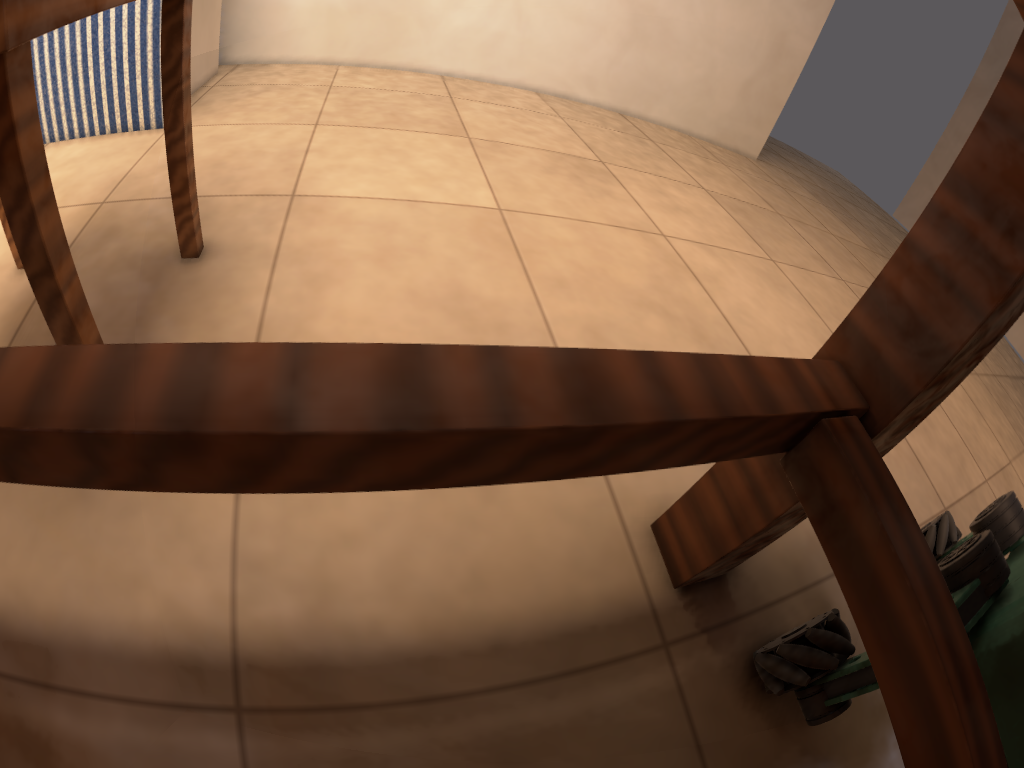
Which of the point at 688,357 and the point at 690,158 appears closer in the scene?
the point at 688,357

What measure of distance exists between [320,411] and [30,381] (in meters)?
0.146

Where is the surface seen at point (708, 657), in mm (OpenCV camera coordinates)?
(230, 321, 469)

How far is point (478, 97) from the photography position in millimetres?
1647

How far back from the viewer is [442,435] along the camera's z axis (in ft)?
0.625

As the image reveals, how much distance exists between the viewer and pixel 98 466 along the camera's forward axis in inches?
6.06

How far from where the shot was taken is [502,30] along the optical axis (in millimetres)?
1683

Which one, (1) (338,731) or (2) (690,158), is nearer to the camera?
(1) (338,731)

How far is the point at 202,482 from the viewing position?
0.588 ft

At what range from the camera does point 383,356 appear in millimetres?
206

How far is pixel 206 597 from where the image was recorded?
0.376 meters

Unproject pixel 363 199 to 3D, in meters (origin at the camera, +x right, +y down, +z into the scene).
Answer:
(-0.307, -0.381, 0.913)

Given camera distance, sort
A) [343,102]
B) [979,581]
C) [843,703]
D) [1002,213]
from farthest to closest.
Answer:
[343,102] > [843,703] > [979,581] > [1002,213]

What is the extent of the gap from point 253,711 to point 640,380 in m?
0.431

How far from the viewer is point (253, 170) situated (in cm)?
90.4

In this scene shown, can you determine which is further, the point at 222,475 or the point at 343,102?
the point at 343,102

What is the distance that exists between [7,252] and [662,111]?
263.8cm

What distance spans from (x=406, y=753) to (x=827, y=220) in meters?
2.764

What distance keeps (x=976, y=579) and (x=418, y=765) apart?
0.590 metres

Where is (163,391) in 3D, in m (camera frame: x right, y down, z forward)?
(-0.142, 0.003, 0.161)

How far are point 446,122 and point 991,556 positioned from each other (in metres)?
1.618

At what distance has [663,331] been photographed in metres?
0.870

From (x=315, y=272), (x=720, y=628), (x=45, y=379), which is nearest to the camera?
(x=45, y=379)
